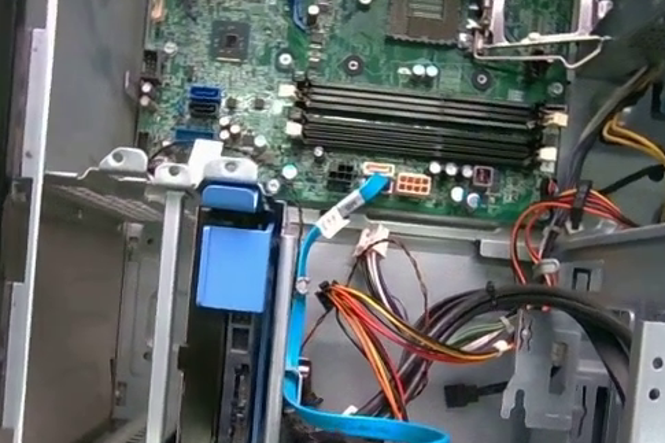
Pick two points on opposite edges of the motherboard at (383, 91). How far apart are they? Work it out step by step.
Physical span ≈ 24.5 cm
Edge pixels: (139, 83), (564, 97)
Apparent span = √((564 - 139)² + (97 - 83)²) = 425 px
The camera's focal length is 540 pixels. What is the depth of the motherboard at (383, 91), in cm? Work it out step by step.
Distance = focal length × physical span / apparent span = 540 × 24.5 / 425 = 31.1 cm
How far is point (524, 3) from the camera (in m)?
0.313
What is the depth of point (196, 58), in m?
0.311
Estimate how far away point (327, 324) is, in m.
0.326
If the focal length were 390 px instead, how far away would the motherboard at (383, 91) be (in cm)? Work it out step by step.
Distance = focal length × physical span / apparent span = 390 × 24.5 / 425 = 22.5 cm
